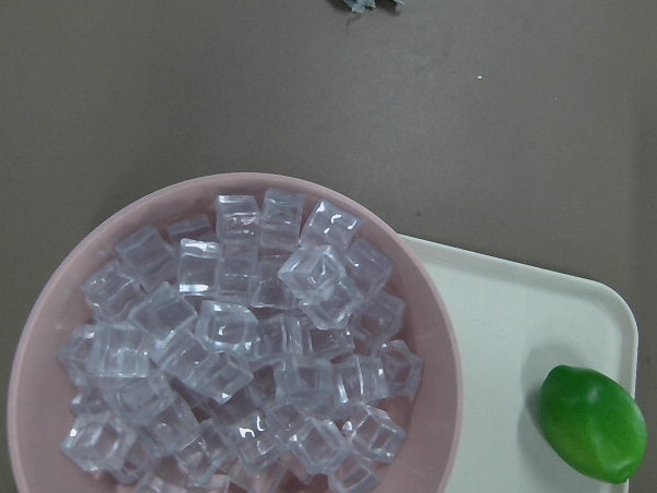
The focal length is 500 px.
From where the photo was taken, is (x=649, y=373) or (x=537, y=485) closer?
(x=537, y=485)

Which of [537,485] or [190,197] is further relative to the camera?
[537,485]

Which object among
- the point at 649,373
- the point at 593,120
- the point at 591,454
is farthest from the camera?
the point at 593,120

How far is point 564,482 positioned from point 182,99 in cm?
36.5

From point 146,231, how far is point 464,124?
0.799 feet

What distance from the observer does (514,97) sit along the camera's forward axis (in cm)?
38.5

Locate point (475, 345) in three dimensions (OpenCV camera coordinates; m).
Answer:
(0.099, 0.066, 0.339)

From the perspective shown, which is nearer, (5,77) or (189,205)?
(189,205)

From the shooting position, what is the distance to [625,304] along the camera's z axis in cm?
34.5

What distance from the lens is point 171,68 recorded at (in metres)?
0.364

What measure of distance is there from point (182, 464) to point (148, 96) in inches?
9.62

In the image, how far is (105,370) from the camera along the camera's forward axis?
242 mm

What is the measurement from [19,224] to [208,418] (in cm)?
18.4

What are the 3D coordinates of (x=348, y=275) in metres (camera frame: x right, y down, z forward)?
(0.010, 0.015, 0.255)

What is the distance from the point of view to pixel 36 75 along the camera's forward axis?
0.353 metres

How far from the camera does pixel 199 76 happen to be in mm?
365

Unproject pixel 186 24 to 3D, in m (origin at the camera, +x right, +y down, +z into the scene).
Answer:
(-0.105, -0.165, 0.372)

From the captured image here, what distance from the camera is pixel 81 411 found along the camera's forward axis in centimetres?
25.0

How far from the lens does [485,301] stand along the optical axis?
34.6 centimetres

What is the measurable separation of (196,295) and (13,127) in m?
0.204

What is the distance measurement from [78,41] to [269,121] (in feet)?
0.487

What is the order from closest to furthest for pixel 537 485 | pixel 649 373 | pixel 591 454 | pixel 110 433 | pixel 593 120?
pixel 110 433, pixel 591 454, pixel 537 485, pixel 649 373, pixel 593 120

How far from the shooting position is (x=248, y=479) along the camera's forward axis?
10.90 inches
